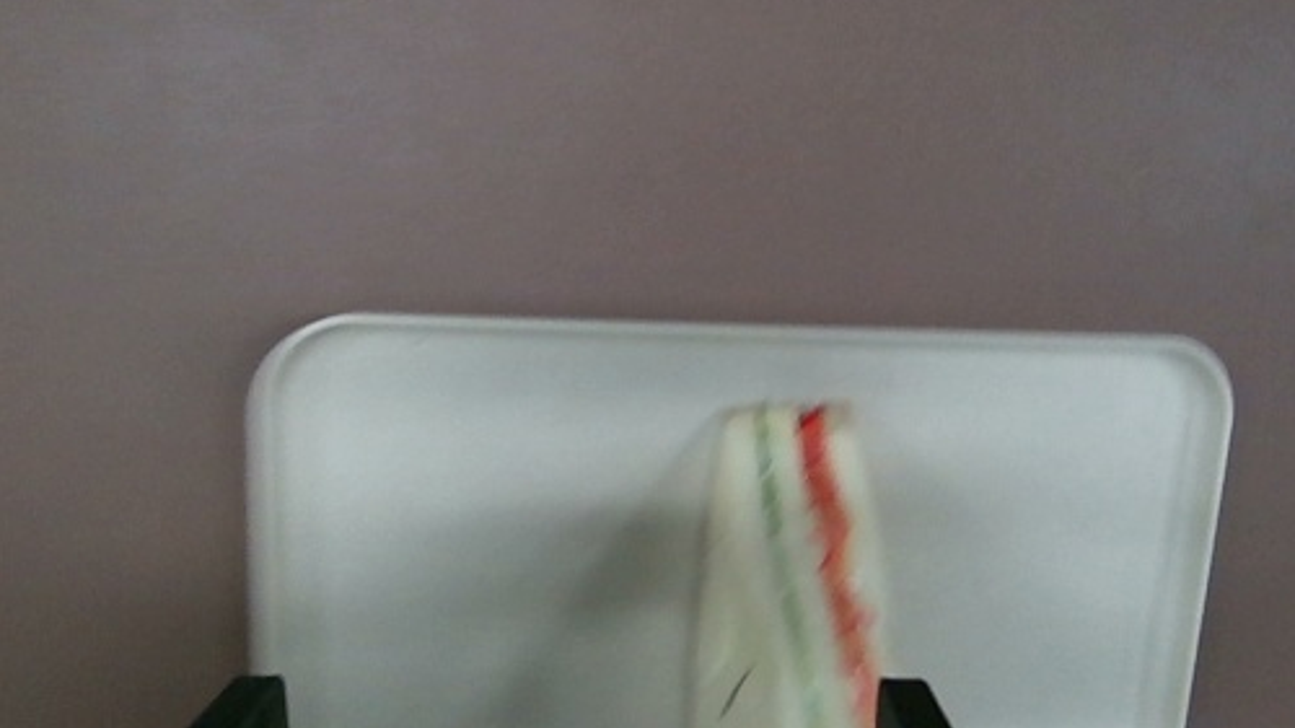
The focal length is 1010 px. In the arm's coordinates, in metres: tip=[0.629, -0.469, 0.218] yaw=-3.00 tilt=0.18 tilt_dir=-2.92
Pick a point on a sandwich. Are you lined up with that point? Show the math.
Sandwich: pixel (793, 615)
Going straight down, the gripper lands at: (528, 427)
Error right in the image: about 0.092 m
Error up in the image: about -0.067 m
Image right, in the arm's axes = (cos(yaw), sin(yaw)) = (cos(-3.00), sin(-3.00)) = (-0.990, -0.141)
Image up, in the arm's axes = (-sin(yaw), cos(yaw)) = (0.141, -0.990)
Move = error right * image right + error up * image up = 0.092 * (-0.990, -0.141) + (-0.067) * (0.141, -0.990) = (-0.101, 0.053) m
Goal = tip + move = (0.629, -0.469) + (-0.101, 0.053) = (0.528, -0.416) m
Distance to move = sqrt((-0.101)^2 + 0.053^2) = 0.114 m
Lined up (within 0.02 m)? 0.114 >= 0.02, so no
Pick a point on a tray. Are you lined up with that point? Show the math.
Tray: pixel (477, 511)
Going straight down, the gripper lands at: (528, 427)
Error right in the image: about -0.020 m
Error up in the image: about -0.031 m
Image right, in the arm's axes = (cos(yaw), sin(yaw)) = (cos(-3.00), sin(-3.00)) = (-0.990, -0.141)
Image up, in the arm's axes = (-sin(yaw), cos(yaw)) = (0.141, -0.990)
Move = error right * image right + error up * image up = -0.020 * (-0.990, -0.141) + (-0.031) * (0.141, -0.990) = (0.015, 0.034) m
Goal = tip + move = (0.629, -0.469) + (0.015, 0.034) = (0.644, -0.435) m
Distance to move = sqrt(0.015^2 + 0.034^2) = 0.037 m
Lined up (within 0.02 m)? 0.037 >= 0.02, so no
